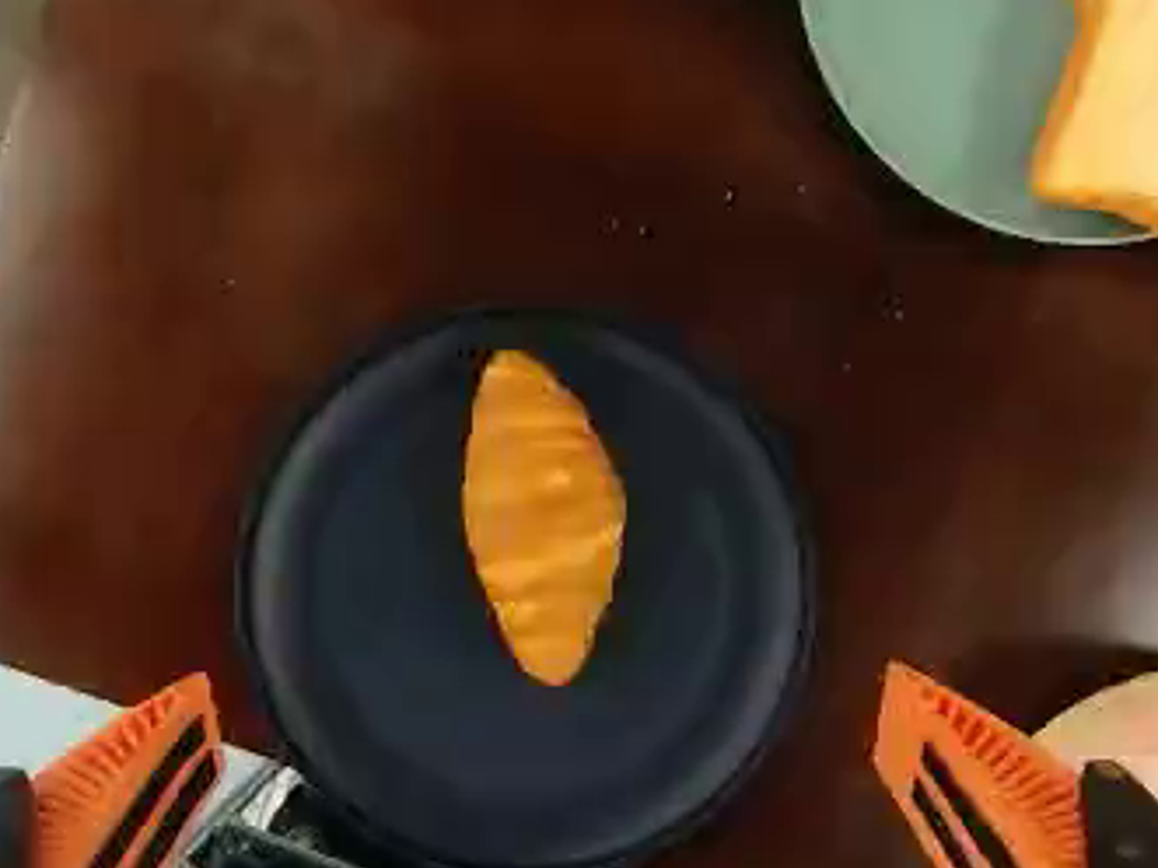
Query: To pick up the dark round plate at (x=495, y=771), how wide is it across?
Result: ~10 in
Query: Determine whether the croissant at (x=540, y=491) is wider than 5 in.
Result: no
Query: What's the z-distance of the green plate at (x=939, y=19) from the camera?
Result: ~15 in
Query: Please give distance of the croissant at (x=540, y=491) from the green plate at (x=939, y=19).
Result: ~11 in
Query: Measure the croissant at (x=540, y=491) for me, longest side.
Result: ~5 in
